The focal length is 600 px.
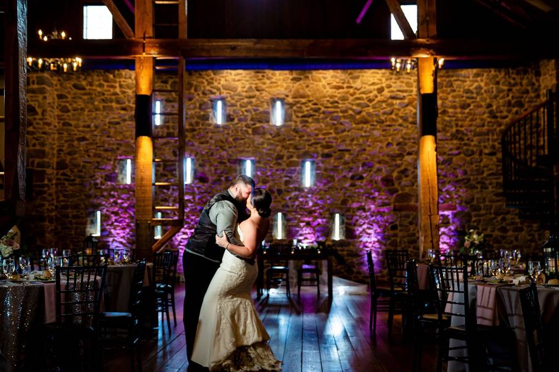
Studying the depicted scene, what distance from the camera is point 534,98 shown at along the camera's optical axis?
1311 centimetres

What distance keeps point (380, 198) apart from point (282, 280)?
3350 mm

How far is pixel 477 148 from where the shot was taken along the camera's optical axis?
13.1 meters

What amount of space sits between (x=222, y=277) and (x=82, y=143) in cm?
920

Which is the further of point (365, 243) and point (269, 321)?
point (365, 243)

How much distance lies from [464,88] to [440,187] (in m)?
2.26

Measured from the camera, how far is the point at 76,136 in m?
13.2

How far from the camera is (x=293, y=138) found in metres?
13.2

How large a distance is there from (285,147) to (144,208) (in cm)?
487

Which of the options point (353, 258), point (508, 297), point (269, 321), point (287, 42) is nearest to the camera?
point (508, 297)

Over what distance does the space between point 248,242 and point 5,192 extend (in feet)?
6.32

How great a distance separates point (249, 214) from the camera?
5.50 meters

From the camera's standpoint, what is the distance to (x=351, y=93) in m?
13.2

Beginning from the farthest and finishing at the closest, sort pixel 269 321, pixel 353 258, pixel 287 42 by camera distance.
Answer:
pixel 353 258 → pixel 287 42 → pixel 269 321

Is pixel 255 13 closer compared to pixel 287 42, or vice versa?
pixel 287 42

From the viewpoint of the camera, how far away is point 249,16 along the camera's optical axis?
13.6 m

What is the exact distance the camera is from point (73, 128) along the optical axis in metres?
13.3

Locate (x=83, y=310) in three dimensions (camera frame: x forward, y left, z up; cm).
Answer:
(487, 160, -102)

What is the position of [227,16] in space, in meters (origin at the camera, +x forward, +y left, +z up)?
(13.53, 1.18, 3.86)

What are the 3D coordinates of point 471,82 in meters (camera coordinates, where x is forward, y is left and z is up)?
(13.18, -4.25, 2.29)

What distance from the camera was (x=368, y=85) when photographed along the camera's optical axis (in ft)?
43.4

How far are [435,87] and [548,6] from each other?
8.86 ft

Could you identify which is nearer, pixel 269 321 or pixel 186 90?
pixel 269 321
